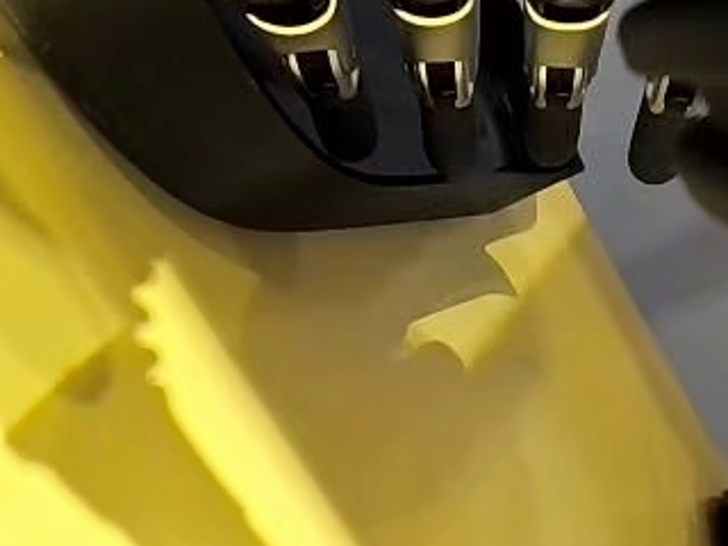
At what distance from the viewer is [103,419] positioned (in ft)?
0.466

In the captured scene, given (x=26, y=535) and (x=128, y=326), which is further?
(x=128, y=326)

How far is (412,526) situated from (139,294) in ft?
0.303

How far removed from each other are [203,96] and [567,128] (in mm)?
85

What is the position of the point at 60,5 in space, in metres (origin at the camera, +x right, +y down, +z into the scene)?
(-0.062, -0.055, 0.168)

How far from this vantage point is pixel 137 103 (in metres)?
0.171

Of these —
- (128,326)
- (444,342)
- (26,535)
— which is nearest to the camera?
(26,535)

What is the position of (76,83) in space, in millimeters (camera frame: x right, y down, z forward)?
(-62, -41, 176)

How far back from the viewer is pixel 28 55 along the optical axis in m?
0.176

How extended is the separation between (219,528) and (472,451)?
0.359 feet

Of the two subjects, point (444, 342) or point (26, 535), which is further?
point (444, 342)

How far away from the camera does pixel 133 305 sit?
16.1 centimetres

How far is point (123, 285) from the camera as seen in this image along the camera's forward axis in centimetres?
16.2

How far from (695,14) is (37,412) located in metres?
0.122

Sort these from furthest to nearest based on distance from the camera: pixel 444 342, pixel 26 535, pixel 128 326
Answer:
1. pixel 444 342
2. pixel 128 326
3. pixel 26 535

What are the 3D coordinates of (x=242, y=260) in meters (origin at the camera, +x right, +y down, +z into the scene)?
(-0.031, -0.003, 0.194)

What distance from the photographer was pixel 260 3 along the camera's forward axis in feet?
0.402

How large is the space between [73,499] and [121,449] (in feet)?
0.044

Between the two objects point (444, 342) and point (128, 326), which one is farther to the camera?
point (444, 342)

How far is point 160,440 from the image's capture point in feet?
0.486

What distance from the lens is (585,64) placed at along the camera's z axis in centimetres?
16.1

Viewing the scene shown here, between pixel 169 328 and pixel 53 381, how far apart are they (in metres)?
0.030

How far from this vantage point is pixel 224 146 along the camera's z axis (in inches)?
6.77
